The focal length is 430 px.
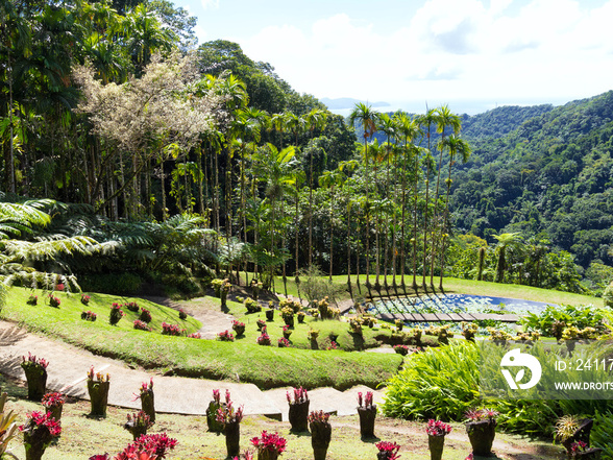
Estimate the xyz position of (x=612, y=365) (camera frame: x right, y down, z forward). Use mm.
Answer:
(3991, 1767, 5519)

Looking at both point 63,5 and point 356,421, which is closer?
point 356,421

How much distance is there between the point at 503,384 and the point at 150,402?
4.54 m

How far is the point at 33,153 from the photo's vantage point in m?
21.0

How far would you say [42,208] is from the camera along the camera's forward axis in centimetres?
1351

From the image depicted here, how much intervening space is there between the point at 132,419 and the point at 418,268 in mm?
35596

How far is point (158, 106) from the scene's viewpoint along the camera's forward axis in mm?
15459

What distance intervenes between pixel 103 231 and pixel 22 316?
22.5 feet

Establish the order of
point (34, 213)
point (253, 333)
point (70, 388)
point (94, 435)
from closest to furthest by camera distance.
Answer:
point (94, 435) → point (70, 388) → point (34, 213) → point (253, 333)

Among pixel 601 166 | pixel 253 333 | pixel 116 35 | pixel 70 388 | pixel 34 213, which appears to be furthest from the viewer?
pixel 601 166

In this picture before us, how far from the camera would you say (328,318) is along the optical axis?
14.6 meters

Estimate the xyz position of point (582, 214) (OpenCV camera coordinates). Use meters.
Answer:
(39.60, -2.25, 60.85)

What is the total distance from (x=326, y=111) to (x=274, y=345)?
30.8 metres

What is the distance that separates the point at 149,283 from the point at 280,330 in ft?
20.5

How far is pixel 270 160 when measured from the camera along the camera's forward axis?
2174 centimetres

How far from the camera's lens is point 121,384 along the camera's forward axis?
617 cm

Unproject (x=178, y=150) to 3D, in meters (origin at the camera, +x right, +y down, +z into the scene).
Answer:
(-5.64, -3.51, 19.12)

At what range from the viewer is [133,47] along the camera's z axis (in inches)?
807

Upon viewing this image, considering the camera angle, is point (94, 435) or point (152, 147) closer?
point (94, 435)

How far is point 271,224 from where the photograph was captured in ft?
72.9

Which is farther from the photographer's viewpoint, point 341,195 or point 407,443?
point 341,195

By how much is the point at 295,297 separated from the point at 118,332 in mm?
15861

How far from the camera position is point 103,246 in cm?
1263
